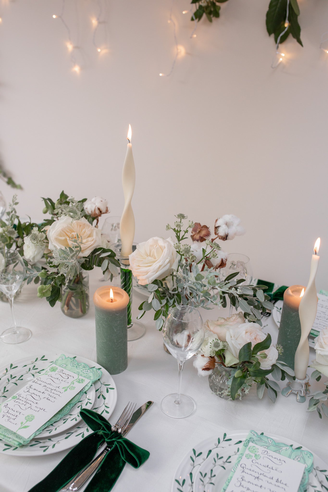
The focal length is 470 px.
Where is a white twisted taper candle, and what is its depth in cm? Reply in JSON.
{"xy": [128, 198], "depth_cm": 101.2}
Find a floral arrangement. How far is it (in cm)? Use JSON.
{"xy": [194, 271], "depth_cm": 91.1}
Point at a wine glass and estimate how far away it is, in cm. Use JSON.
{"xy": [182, 349], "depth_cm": 81.5}
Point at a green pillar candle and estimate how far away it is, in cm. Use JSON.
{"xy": [111, 327], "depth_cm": 91.1}
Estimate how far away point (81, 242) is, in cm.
100.9
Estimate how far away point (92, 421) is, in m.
0.793
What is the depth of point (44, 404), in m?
0.828
